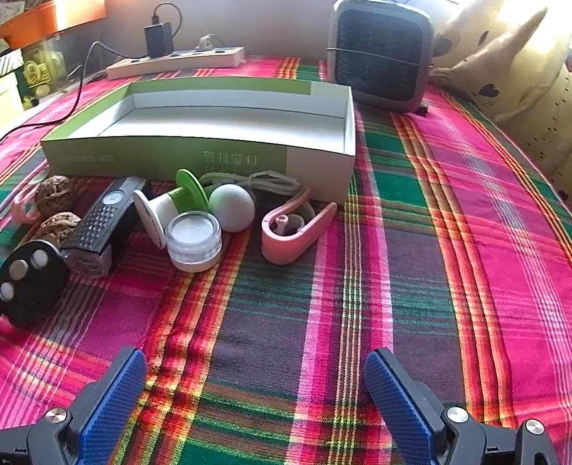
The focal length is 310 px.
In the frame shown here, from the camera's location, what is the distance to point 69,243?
4.89 inches

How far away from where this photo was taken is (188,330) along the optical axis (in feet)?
0.398

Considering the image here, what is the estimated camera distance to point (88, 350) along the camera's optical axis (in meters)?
0.108

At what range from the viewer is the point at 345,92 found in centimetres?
27.1

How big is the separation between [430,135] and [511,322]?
22.4 centimetres

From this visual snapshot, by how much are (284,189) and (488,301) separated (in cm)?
13.1

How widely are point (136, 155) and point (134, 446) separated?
171mm

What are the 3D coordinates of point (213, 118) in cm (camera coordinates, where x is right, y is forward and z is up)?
(-6.6, 27.6, 11.0)

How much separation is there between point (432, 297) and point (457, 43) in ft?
1.782

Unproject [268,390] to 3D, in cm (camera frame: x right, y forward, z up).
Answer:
(-0.6, 10.5, -5.9)

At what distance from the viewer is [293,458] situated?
0.283 ft

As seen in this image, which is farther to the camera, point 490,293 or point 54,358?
point 490,293

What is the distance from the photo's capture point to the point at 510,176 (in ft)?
0.855

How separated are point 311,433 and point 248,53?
67.3cm

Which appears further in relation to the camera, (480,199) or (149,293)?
(480,199)

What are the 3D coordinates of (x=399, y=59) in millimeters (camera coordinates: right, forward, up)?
(126, 282, 190)

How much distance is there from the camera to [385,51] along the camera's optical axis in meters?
0.284

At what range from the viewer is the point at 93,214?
142 mm

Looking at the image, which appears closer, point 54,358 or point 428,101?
point 54,358

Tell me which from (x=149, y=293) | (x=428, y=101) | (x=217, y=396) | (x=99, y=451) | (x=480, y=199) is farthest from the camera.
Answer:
(x=428, y=101)

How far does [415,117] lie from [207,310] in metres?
0.327

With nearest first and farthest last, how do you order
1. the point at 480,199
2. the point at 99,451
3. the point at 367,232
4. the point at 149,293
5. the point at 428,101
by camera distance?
the point at 99,451
the point at 149,293
the point at 367,232
the point at 480,199
the point at 428,101

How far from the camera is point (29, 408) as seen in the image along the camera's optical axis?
8.1 cm
